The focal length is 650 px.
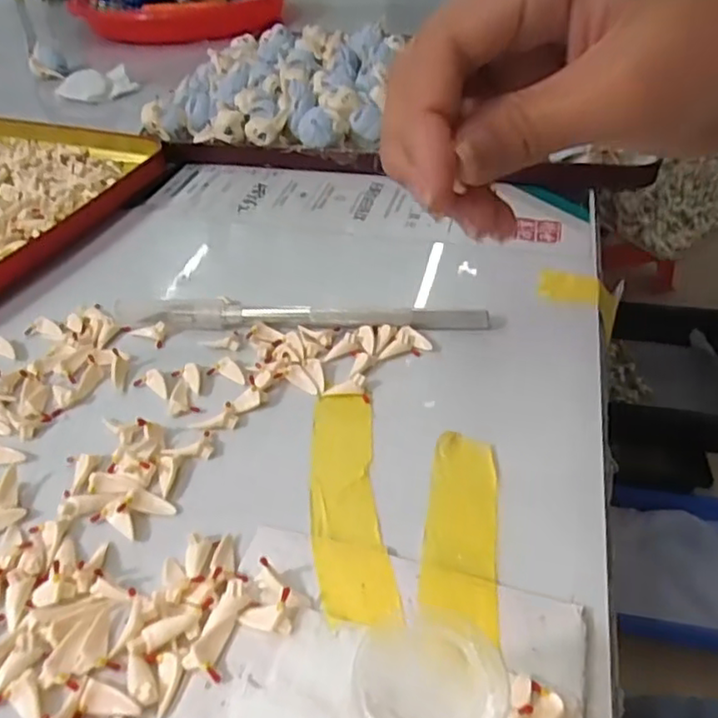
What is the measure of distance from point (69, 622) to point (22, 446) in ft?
0.24

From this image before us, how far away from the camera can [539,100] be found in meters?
0.18

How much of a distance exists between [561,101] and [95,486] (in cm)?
17.6

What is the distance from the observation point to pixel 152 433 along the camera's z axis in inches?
8.37

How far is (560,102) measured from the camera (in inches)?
7.02

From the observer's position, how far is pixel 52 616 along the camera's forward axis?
0.17 metres

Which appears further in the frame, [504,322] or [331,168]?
[331,168]

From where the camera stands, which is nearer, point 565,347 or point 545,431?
point 545,431

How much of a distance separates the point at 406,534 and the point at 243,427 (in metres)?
0.07

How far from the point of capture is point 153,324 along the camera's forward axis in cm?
26.3

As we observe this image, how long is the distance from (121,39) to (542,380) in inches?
21.54

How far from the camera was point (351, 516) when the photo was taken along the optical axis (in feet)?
0.63

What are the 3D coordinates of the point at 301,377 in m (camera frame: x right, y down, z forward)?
(-0.021, 0.007, 0.236)

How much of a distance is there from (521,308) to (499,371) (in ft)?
0.13

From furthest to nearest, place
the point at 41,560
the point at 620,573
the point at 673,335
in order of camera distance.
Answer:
1. the point at 673,335
2. the point at 620,573
3. the point at 41,560

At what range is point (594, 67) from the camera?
0.568 ft

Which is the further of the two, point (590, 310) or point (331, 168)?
point (331, 168)

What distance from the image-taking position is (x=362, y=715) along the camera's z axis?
0.14 meters

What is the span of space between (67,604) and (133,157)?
29.3cm

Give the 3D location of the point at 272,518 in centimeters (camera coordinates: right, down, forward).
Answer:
(-2.5, 4.7, 19.2)

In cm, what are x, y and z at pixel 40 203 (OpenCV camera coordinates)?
(-16.0, -7.8, 32.2)

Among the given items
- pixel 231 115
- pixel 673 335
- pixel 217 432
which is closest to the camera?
pixel 217 432

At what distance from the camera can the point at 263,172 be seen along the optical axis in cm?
37.8
